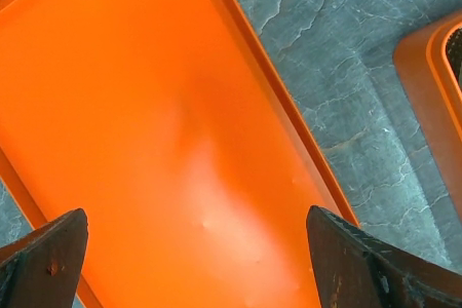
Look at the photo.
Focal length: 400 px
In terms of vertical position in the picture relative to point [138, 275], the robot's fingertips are further up.
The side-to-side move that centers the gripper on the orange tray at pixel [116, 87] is 5.6cm to the left.
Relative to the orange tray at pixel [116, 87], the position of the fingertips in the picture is lower.
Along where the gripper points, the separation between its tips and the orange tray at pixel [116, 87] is 13.7cm.
